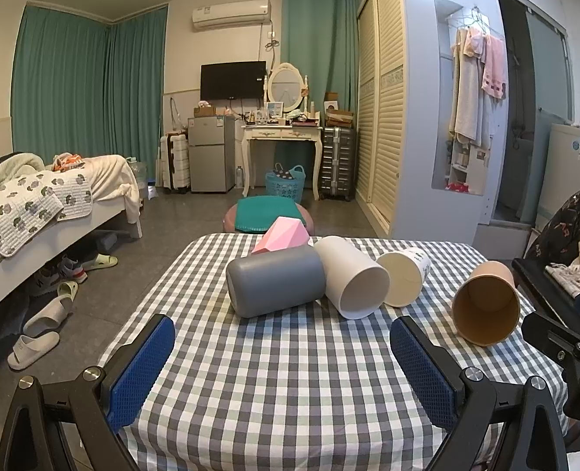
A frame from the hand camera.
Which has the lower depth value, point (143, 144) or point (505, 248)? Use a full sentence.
Depth-wise, of point (143, 144) and point (505, 248), the nearer is point (505, 248).
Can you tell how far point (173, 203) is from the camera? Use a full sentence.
The z-distance from the camera to point (173, 203) is 2.39 meters.
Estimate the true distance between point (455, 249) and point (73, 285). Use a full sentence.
The straight-line distance between point (455, 249) and point (73, 285) is 1.56 meters.
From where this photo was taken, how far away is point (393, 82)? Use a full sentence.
The distance between the camera and point (393, 82) comes out to 1.51 meters.
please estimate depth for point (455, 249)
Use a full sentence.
From the lens, point (455, 249) is about 0.47 meters away.
